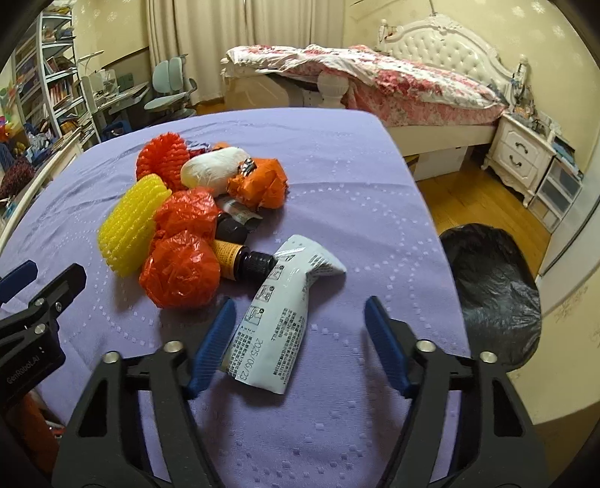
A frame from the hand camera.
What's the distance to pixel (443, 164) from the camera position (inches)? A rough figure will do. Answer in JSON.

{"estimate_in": 49}

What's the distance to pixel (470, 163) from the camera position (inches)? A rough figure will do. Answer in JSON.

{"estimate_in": 58}

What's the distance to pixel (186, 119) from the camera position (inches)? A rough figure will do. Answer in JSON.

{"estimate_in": 15}

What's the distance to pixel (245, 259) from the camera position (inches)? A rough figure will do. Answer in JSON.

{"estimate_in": 5}

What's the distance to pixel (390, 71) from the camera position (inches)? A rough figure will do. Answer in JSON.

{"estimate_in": 26}

